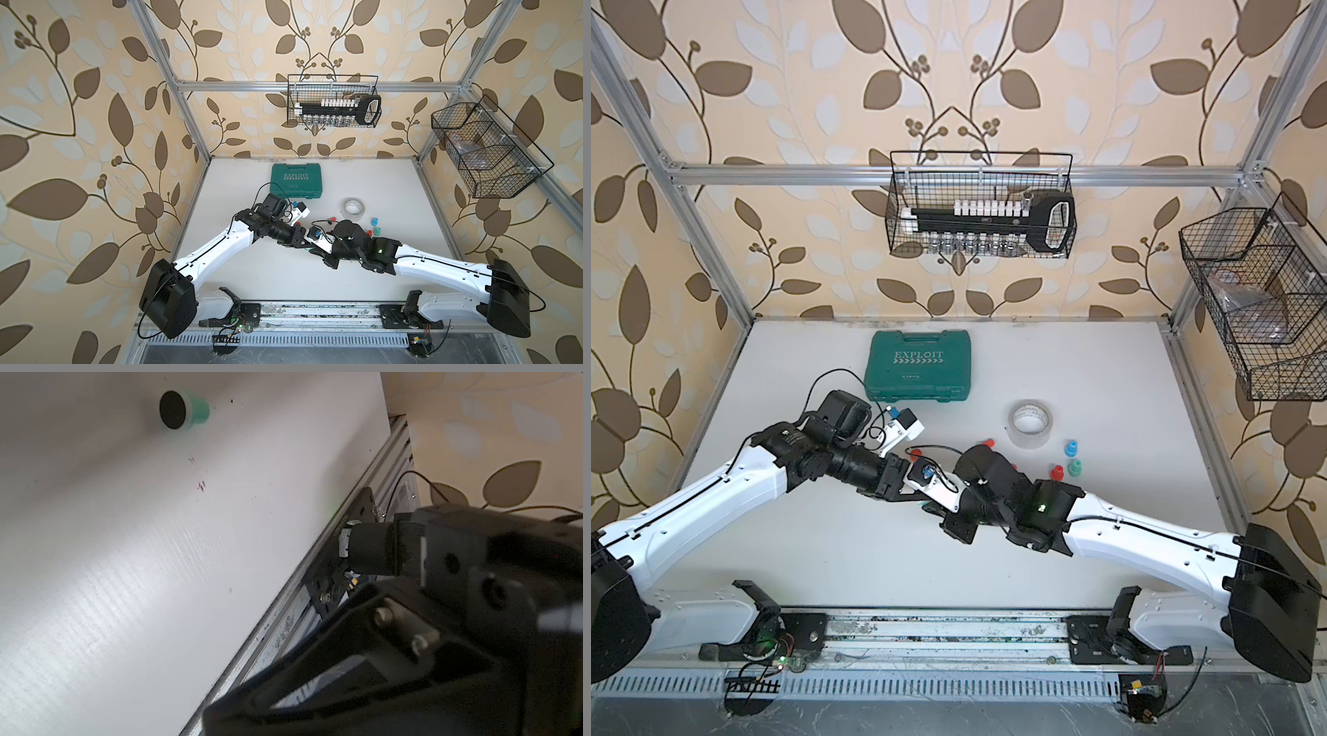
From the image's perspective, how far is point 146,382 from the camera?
0.812 ft

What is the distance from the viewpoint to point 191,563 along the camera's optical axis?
0.930 feet

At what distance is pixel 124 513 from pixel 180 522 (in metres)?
0.047

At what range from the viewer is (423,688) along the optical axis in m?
0.107

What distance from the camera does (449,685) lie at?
105 mm

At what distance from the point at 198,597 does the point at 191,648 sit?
0.039m

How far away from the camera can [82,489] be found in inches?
8.39

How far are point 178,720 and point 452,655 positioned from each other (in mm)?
232

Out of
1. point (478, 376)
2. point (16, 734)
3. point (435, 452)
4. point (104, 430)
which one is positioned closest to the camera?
point (16, 734)

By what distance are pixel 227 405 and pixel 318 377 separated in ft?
0.532

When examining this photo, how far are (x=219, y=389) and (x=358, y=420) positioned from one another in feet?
0.873

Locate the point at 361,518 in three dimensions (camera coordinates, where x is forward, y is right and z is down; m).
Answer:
(0.517, 0.095, -0.046)

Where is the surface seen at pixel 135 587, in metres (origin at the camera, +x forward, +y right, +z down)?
(0.243, -0.108, 0.022)

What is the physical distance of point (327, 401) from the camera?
0.448 m

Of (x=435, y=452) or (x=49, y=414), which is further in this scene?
(x=435, y=452)

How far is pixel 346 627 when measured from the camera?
0.462ft

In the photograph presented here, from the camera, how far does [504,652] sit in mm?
109

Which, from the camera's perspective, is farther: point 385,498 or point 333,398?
point 385,498

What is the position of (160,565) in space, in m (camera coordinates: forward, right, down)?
(0.260, -0.096, 0.008)

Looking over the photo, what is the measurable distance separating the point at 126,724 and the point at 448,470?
663mm

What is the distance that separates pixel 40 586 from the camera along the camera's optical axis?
19.4 centimetres

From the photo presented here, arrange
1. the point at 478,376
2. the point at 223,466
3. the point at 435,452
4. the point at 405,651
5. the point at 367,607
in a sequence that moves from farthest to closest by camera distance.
the point at 435,452 → the point at 478,376 → the point at 223,466 → the point at 367,607 → the point at 405,651
